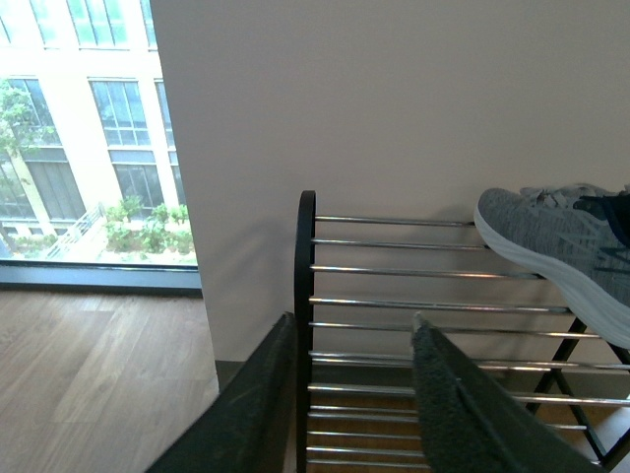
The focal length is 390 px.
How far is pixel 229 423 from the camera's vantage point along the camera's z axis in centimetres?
6.4

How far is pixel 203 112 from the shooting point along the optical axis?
51.9cm

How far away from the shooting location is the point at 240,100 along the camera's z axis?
0.507 metres

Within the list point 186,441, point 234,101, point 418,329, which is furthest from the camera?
point 234,101

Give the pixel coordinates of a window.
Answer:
(80, 148)

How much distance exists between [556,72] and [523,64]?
0.143ft

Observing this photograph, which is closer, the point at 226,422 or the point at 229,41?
the point at 226,422

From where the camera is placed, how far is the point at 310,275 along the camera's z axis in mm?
438

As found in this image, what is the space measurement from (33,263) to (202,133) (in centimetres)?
101.4

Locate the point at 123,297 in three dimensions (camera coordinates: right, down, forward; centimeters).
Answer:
(-56.0, 16.2, 114.6)

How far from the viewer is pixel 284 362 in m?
0.085

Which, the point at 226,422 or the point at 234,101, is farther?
the point at 234,101

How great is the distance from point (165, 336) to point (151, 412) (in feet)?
0.726

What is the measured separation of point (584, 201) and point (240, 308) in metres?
0.543

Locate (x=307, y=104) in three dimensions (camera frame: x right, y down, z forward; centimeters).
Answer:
(-0.9, -17.7, 50.7)

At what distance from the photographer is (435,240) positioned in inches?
23.26

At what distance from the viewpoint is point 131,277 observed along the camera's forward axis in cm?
115.1

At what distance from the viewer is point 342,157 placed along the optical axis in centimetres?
54.1
